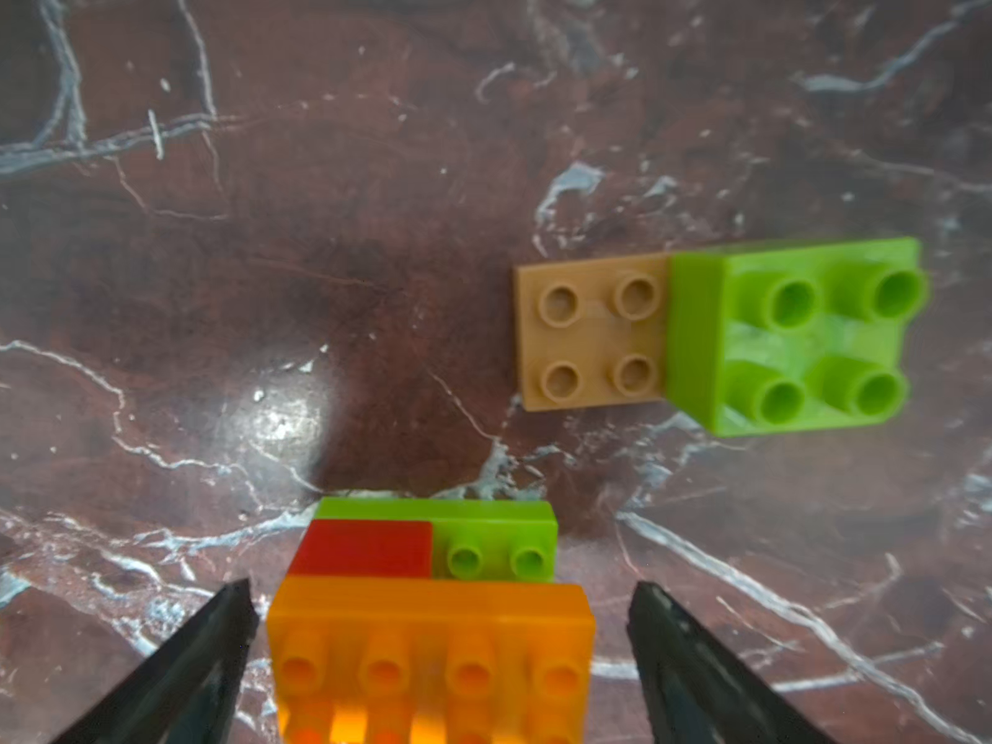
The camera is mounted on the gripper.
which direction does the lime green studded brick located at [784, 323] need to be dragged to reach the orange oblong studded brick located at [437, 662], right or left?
left
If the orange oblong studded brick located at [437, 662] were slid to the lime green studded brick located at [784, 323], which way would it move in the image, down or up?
up
